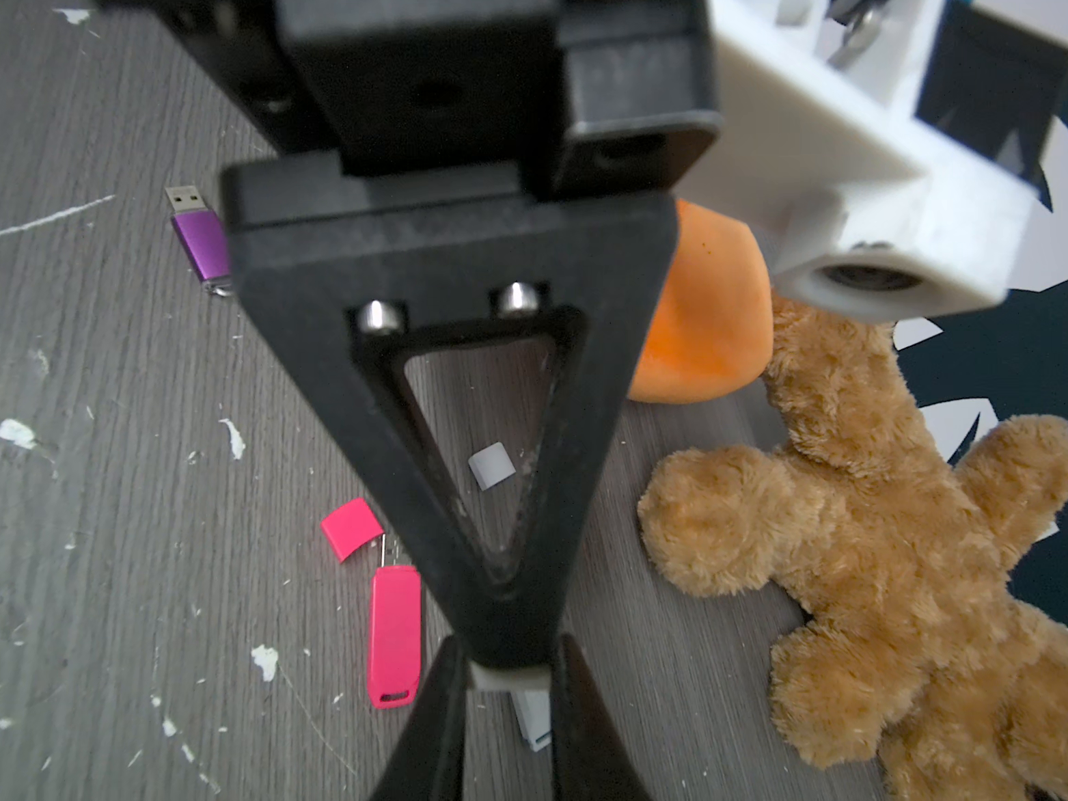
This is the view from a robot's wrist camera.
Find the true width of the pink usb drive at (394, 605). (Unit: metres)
0.018 metres
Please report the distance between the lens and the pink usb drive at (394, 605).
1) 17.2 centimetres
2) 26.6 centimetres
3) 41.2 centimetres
1
